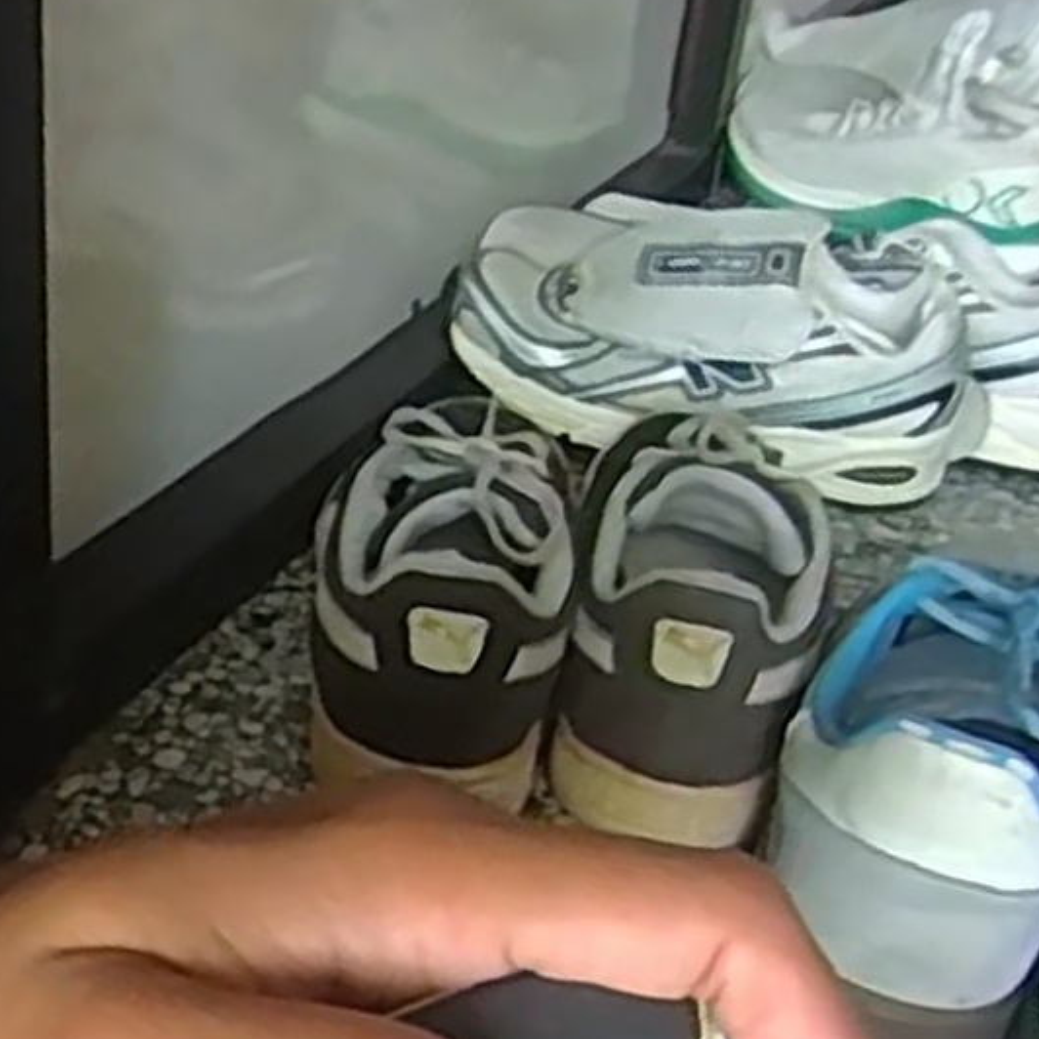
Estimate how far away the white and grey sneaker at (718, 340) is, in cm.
73.5
